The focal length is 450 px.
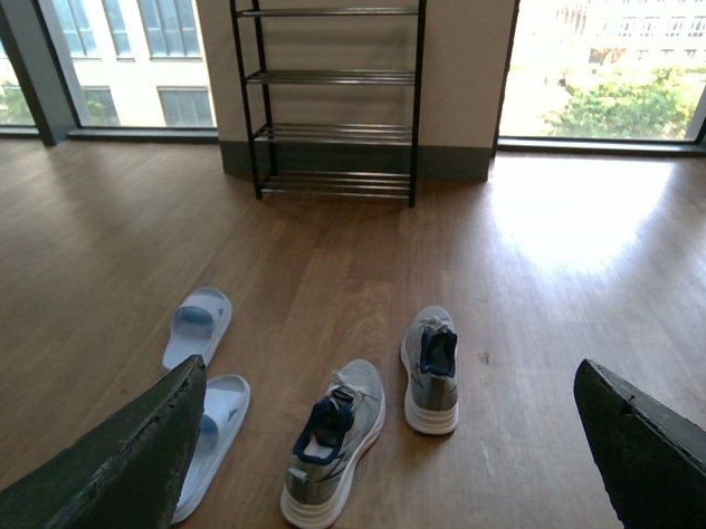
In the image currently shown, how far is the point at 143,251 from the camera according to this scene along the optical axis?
3.787 feet

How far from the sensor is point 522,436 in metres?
0.676

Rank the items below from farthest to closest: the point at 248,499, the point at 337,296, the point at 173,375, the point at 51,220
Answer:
the point at 51,220 → the point at 337,296 → the point at 248,499 → the point at 173,375

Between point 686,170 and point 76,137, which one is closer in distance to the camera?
point 686,170

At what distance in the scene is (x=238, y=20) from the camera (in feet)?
4.362

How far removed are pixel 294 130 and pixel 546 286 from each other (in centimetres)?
95.8

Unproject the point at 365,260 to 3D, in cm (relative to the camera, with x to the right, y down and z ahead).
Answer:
(3.2, -1.0, 110.7)

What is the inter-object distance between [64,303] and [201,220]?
1.455 feet

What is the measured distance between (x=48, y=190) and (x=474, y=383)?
1.540 meters

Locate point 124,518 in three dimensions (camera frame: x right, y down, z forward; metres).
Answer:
(-0.036, 0.040, 0.070)

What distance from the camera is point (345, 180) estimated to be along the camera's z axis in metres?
1.575

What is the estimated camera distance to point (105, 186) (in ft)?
5.044

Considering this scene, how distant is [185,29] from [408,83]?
3.844 ft

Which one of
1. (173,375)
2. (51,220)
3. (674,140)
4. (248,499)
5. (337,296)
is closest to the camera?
(173,375)

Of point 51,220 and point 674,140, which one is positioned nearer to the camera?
point 51,220

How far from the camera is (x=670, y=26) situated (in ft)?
5.296

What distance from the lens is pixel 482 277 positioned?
3.402 ft

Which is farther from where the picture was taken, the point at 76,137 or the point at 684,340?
the point at 76,137

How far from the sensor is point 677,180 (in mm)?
1523

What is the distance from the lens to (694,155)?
1.728 meters

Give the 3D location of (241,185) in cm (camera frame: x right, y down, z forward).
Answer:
(-38.3, -27.1, 153.7)

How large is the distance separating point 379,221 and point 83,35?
168.5cm

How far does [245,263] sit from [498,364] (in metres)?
0.632
